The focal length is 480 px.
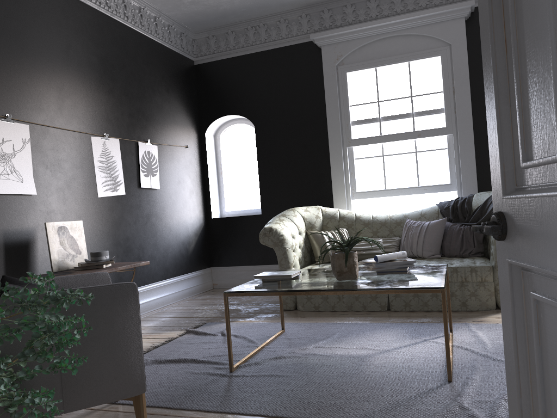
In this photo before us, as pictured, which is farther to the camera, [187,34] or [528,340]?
[187,34]

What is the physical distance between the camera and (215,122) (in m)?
7.42

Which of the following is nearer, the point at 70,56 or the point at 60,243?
the point at 60,243

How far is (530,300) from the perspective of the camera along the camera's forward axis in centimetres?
118

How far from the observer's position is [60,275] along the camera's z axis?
155 inches

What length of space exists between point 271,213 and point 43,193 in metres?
3.32

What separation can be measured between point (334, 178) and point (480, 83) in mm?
2177

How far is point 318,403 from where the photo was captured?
267 cm

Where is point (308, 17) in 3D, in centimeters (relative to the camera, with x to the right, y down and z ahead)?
(41, -281, 674)

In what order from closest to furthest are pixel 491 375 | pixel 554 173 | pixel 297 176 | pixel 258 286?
1. pixel 554 173
2. pixel 491 375
3. pixel 258 286
4. pixel 297 176

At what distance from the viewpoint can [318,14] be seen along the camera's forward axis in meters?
6.70

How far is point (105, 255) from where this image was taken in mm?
4328

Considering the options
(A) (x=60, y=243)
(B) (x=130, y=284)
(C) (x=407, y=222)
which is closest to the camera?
(B) (x=130, y=284)

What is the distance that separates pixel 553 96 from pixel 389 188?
5.58 meters

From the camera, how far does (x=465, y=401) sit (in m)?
2.51

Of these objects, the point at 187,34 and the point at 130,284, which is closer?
the point at 130,284

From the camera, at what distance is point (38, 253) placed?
443 centimetres

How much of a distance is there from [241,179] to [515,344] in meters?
6.55

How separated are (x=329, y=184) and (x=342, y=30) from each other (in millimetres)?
2062

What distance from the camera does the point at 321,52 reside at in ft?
21.7

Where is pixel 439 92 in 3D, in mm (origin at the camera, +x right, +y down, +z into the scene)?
(2053, -1606, 6159)

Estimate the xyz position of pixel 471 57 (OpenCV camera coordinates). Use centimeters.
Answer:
(244, -204, 609)

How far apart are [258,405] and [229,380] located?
1.61 feet
